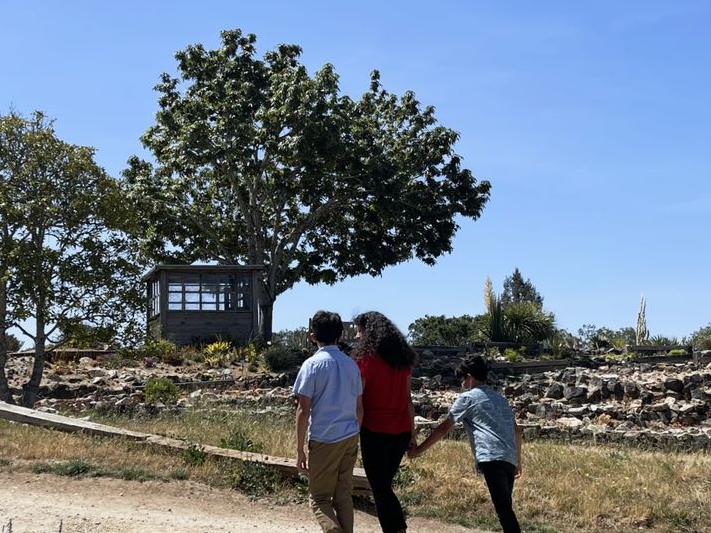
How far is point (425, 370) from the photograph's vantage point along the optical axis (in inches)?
976

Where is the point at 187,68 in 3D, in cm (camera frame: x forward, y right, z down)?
(3351, -598, -705)

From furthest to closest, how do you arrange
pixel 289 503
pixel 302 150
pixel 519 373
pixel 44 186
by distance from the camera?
pixel 302 150 > pixel 519 373 > pixel 44 186 > pixel 289 503

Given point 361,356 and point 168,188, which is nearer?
point 361,356

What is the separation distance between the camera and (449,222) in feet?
119

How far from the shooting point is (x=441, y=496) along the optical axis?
32.9 ft

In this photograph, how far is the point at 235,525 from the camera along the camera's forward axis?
348 inches

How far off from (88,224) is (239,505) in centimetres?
1222

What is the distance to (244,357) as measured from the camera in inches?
1002

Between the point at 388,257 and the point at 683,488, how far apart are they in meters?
26.0

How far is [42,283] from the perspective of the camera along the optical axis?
787 inches

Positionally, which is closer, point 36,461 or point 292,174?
point 36,461

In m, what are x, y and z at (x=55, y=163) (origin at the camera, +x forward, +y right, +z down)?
(20.25, -6.43, -2.21)

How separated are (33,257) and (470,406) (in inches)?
587

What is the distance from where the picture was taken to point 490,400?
719 centimetres

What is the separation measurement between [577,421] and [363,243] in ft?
65.0

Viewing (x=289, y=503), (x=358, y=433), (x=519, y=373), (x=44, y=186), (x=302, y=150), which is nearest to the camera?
(x=358, y=433)

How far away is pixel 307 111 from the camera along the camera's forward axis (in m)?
30.3

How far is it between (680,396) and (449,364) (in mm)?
7373

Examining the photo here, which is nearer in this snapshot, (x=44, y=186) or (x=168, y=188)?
(x=44, y=186)

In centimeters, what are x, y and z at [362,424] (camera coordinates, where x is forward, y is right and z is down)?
(712, 5, 121)

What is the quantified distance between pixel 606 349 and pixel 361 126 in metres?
11.7

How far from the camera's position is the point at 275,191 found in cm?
3254
